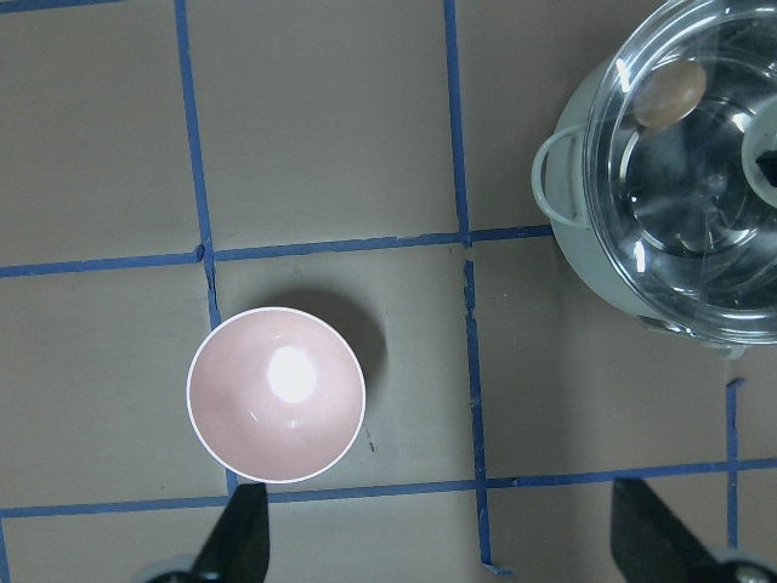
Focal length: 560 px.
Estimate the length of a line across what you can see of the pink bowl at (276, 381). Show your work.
True span ≈ 14.7 cm
Edges: (187, 395), (364, 395)
Apparent span = 364 − 187 = 177 px
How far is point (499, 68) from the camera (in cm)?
50.2
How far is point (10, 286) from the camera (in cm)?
53.0
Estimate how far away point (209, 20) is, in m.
0.502
